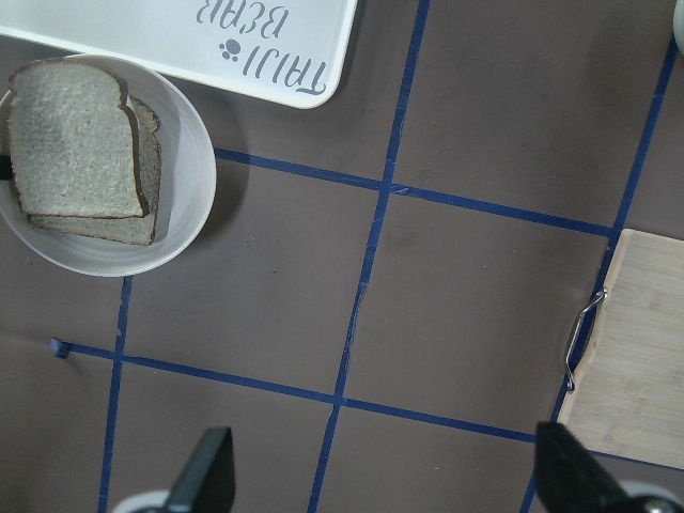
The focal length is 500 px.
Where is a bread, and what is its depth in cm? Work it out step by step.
Location: (75, 152)
Edge pixels: (63, 59), (84, 216)
Apparent span = sqrt((84 - 63)^2 + (216 - 59)^2) = 158 px
Actual span ≈ 13.0 cm
Depth = focal length * actual span / apparent span = 500 * 13.0 / 158 = 41.1 cm
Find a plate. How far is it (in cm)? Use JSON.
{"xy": [188, 162], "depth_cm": 48.4}
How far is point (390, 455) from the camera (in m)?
0.56
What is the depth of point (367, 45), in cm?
46.8
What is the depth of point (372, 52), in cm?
46.9
